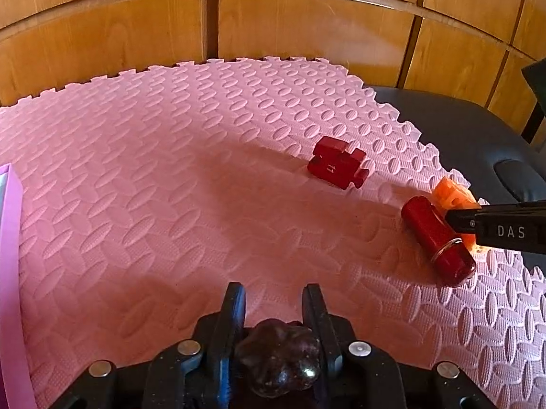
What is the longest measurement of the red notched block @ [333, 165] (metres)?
Measured along its longest side, the red notched block @ [333, 165] is about 0.05 metres.
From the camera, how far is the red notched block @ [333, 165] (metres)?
From where the picture was taken, the red notched block @ [333, 165] is about 0.22 metres away.
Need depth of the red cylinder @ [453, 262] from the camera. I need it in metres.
The red cylinder @ [453, 262] has a depth from the camera of 0.16 metres.
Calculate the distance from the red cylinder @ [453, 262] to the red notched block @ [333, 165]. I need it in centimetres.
The segment joining the red cylinder @ [453, 262] and the red notched block @ [333, 165] has a length of 11 centimetres.
